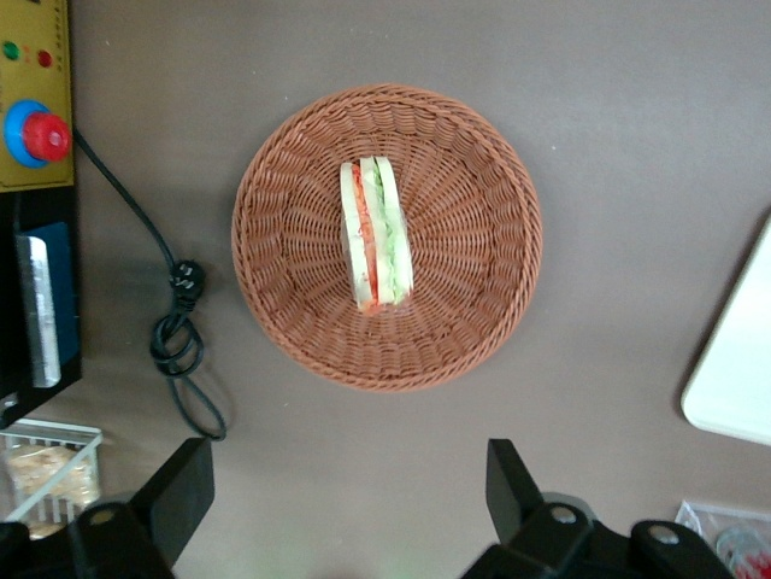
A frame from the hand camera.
Query: Depth reading at the sandwich? Give it in centimetres.
Result: 40.4cm
Query: I'm about to grab the reddish-brown wicker basket. How wide is it? Give it in centimetres.
Result: 28.9cm
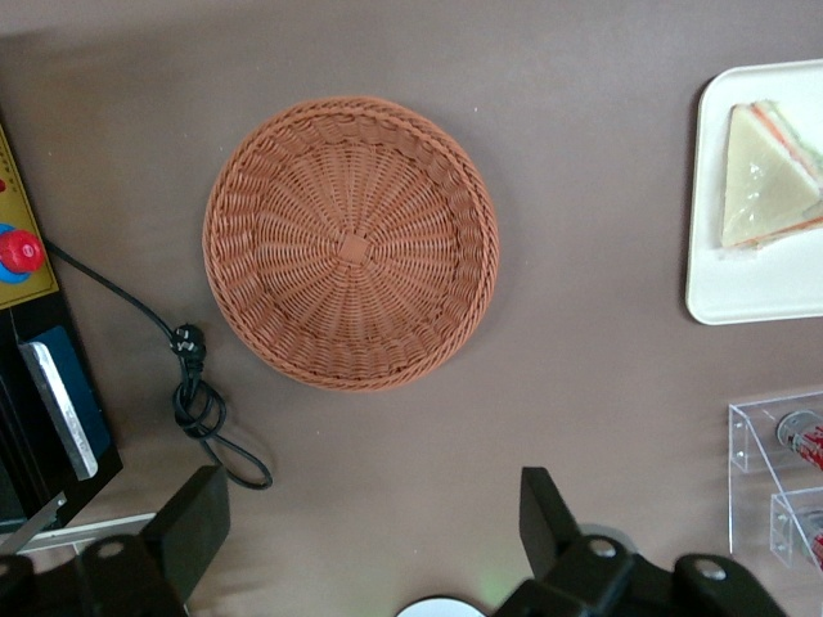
Query: Depth reading at the reddish-brown wicker basket? Give it in centimetres.
Result: 52.5cm
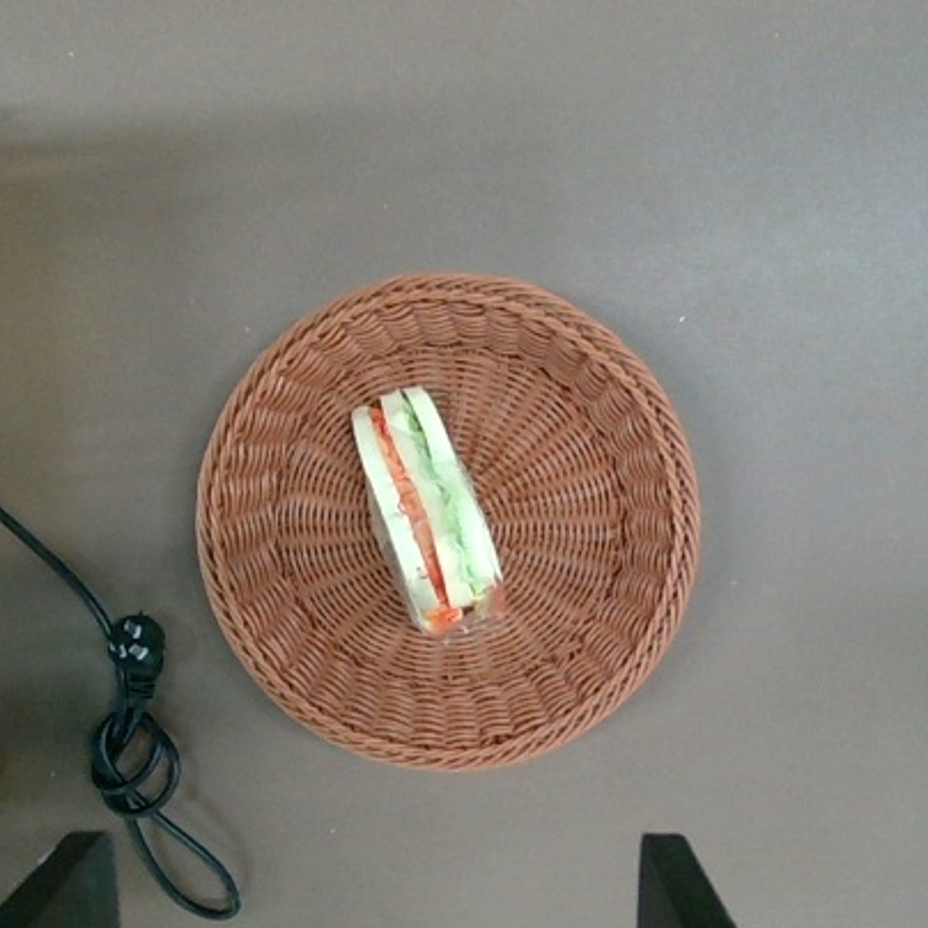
Query: Depth reading at the sandwich? Give it in centimetres.
Result: 46.9cm
